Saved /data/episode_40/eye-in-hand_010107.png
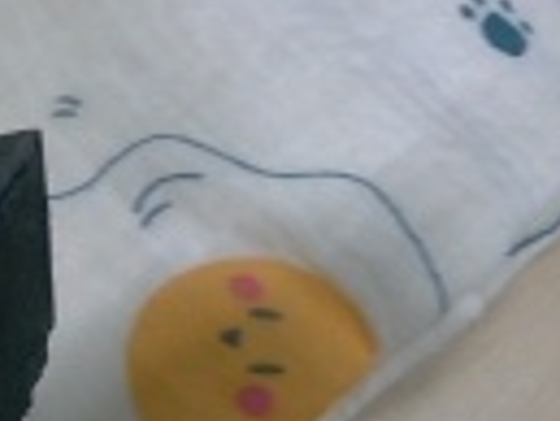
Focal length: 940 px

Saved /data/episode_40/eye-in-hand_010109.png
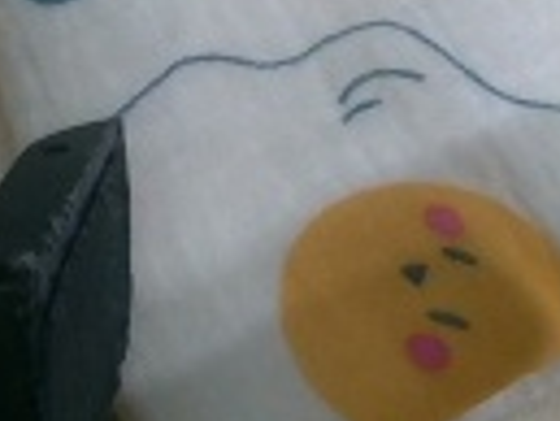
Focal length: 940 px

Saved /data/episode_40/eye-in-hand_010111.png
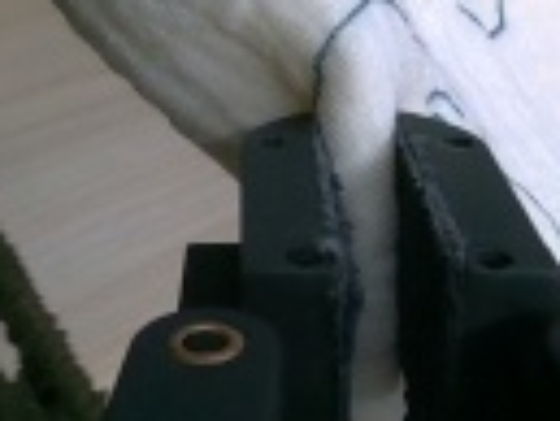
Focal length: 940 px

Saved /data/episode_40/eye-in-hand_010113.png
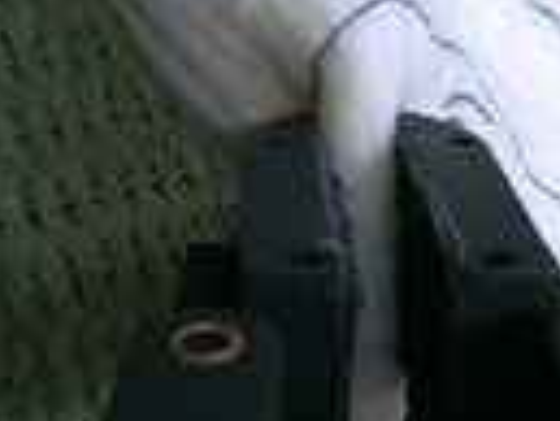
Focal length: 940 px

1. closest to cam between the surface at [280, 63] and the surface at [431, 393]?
The closer one is the surface at [431, 393].
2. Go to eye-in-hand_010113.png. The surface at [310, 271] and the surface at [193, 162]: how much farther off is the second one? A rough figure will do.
Just about 219 mm.
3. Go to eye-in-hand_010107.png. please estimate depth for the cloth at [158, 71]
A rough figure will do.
Its depth is about 143 mm.
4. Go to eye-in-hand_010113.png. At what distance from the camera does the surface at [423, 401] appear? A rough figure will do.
The camera is 90 mm from the surface at [423, 401].
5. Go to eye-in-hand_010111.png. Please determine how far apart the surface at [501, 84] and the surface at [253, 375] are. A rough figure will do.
It comes to 108 mm.
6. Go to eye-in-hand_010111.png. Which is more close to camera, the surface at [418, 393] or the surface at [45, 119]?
The nearer one is the surface at [418, 393].
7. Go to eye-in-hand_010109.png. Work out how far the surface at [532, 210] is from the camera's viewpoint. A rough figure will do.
105 mm from the camera.
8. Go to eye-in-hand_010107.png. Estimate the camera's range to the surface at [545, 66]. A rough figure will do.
It's roughly 182 mm from the lens.
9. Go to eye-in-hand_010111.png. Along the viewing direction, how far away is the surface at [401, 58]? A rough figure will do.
Roughly 115 mm.
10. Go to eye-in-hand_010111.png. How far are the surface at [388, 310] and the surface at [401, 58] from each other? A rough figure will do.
My estimate is 32 mm.
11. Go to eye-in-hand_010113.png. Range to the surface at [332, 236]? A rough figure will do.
Roughly 85 mm.
